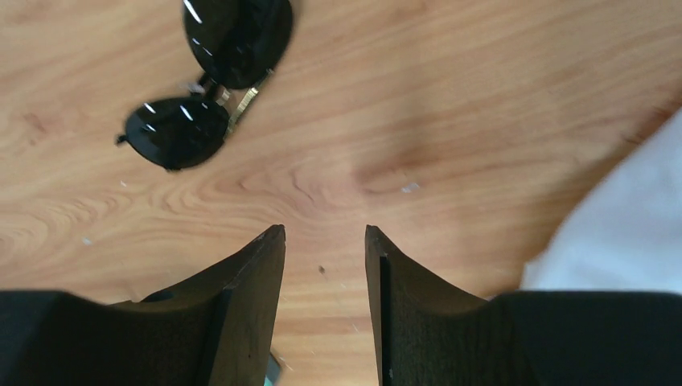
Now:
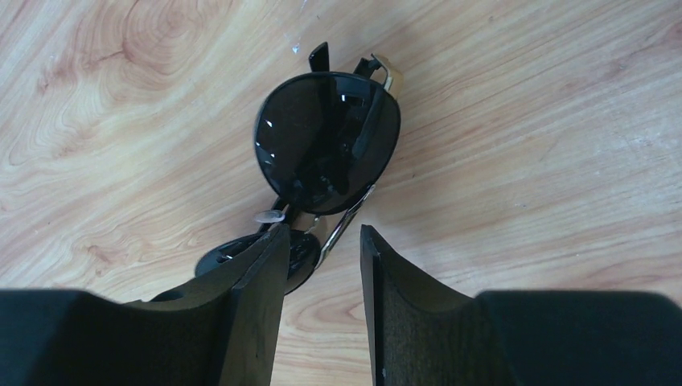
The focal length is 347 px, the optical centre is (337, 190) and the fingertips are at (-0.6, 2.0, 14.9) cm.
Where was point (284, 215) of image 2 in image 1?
[206, 87]
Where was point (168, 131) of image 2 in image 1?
[121, 11]
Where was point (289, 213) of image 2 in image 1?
[211, 87]
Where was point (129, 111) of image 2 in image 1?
out of view
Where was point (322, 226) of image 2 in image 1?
[232, 99]
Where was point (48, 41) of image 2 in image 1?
out of view
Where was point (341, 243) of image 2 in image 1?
[244, 121]
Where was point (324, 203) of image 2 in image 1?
[236, 80]
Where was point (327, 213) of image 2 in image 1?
[237, 88]
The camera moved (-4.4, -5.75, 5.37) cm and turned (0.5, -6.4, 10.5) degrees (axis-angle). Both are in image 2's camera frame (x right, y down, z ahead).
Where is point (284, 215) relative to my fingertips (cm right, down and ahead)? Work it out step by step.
Match in image 1: (206, 87)
Lens distortion: small
Without the rotation = (206, 87) rotated by (-0.5, 6.4, -10.5) degrees = (233, 115)
Disparity in y = 115 - 215 = -100 px
Pixels from centre = 115 - 190 = -75 px
Depth = (focal length · move down - pixels from centre · move ahead) / disparity = (347 · (-5.75) - (-75) · 5.37) / (-100) = (-1995.25 - (-402.75)) / (-100) = -1592.5 / (-100) = 15.9 cm
Right of the camera = (x - centre x) · depth / focal length = (284 - 337) · 15.9 / 347 = -2.4 cm
Down from the camera = (y - centre y) · depth / focal length = (215 - 190) · 15.9 / 347 = 1.1 cm
From the fingertips = (right, down, depth) - fingertips = (-2.4, 1.1, 15.9) - (-0.6, 2.0, 14.9) = (-1.8, -0.9, 1.0) cm
Between the fingers? maybe
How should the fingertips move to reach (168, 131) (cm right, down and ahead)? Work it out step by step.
Match in image 1: (121, 11)
Lens distortion: small
Without the rotation = (121, 11) rotated by (-0.5, 6.4, -10.5) degrees = (146, 62)
Disparity in y = 62 - 131 = -69 px
Pixels from centre = 62 - 190 = -128 px
Depth = (focal length · move down - pixels from centre · move ahead) / disparity = (347 · (-5.75) - (-128) · 5.37) / (-69) = (-1995.25 - (-687.36)) / (-69) = -1307.89 / (-69) = 19.0 cm
Right of the camera ≈ -9.4 cm
Down from the camera ≈ -3.3 cm
From the fingertips = (right, down, depth) - fingertips = (-9.4, -3.3, 19.0) - (-0.6, 2.0, 14.9) = (-8.8, -5.3, 4.1) cm
Between the fingers? no
